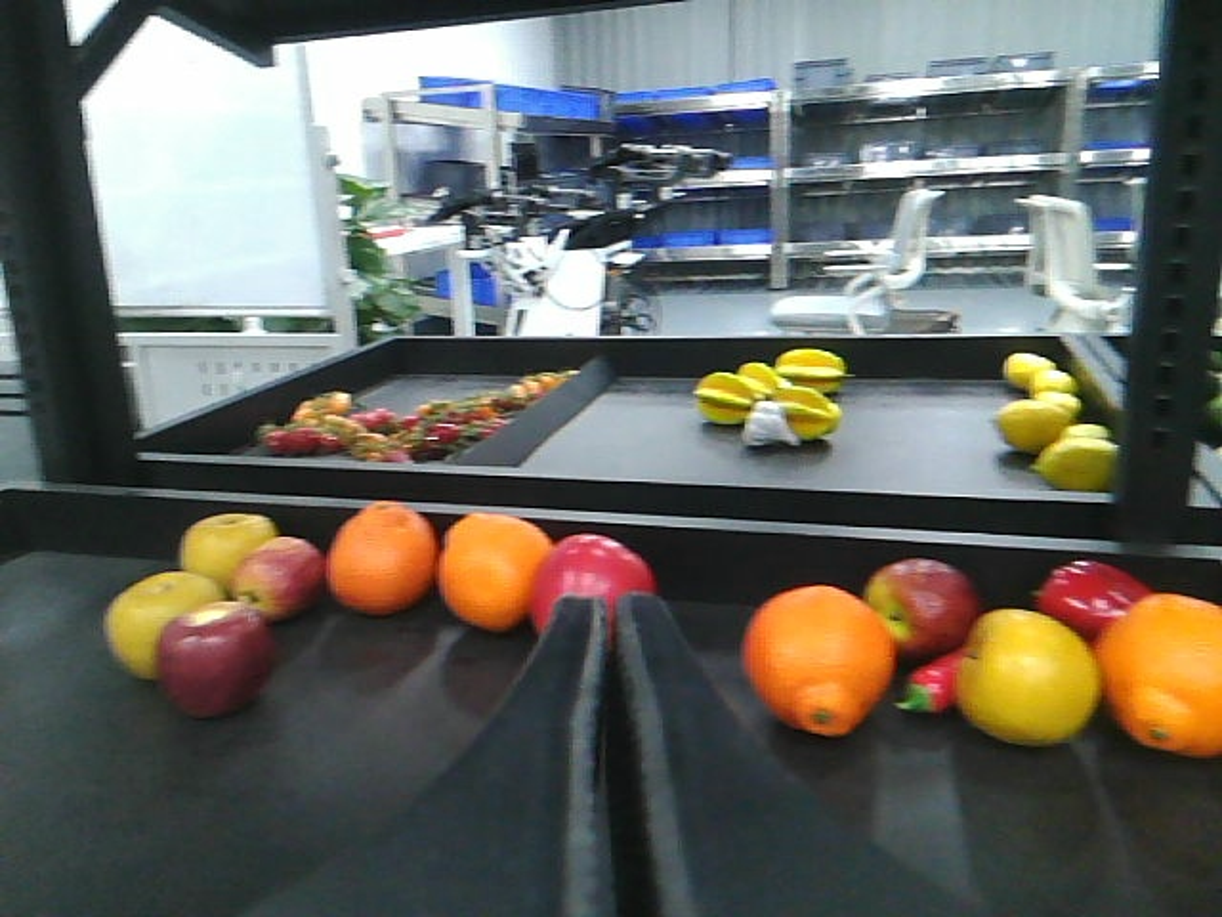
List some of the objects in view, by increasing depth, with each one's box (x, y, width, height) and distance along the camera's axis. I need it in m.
1. orange fruit: [1094, 592, 128, 165], 0.558 m
2. yellow lemon: [957, 608, 145, 137], 0.564 m
3. orange fruit: [741, 585, 154, 151], 0.591 m
4. red chili pepper: [897, 646, 69, 67], 0.624 m
5. red chili pepper: [1037, 560, 114, 82], 0.656 m
6. red apple: [158, 600, 117, 118], 0.658 m
7. red apple: [863, 558, 118, 105], 0.667 m
8. red apple: [529, 533, 128, 99], 0.699 m
9. yellow apple: [103, 569, 122, 111], 0.711 m
10. orange fruit: [437, 512, 115, 120], 0.747 m
11. orange fruit: [327, 501, 112, 114], 0.790 m
12. red apple: [231, 535, 96, 86], 0.802 m
13. yellow apple: [179, 512, 100, 82], 0.841 m
14. yellow lemon: [1031, 436, 88, 55], 0.978 m
15. yellow lemon: [995, 399, 76, 56], 1.109 m
16. yellow lemon: [1033, 390, 50, 30], 1.162 m
17. yellow lemon: [1027, 369, 52, 26], 1.282 m
18. yellow lemon: [1002, 352, 54, 40], 1.371 m

